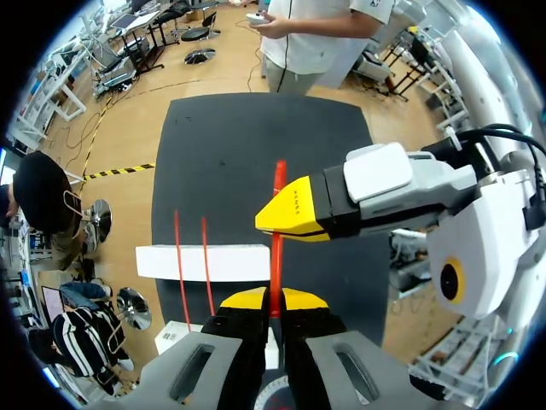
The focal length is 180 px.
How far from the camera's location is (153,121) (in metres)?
1.18

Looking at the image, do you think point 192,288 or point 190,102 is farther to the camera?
point 190,102

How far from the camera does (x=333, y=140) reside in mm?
509

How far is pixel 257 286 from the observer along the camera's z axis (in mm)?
414

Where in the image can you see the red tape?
(278,257)

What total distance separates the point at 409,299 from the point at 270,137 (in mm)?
2012

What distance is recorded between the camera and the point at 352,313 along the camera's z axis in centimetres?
44.6

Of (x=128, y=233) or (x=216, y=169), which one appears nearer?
(x=216, y=169)

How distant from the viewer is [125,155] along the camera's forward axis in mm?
1102

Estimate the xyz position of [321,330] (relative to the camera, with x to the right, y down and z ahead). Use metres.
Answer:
(0.017, 0.046, 0.058)

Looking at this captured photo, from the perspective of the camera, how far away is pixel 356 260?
47.0 cm

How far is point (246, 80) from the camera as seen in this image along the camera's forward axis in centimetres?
136.8

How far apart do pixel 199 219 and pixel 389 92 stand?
8.706ft

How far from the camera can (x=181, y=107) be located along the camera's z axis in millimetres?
448

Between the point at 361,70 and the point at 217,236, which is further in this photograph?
the point at 361,70

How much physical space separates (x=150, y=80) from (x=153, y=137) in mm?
898

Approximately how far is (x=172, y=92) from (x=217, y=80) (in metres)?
0.45

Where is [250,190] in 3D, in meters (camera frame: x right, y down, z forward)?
(-0.067, -0.051, 0.447)
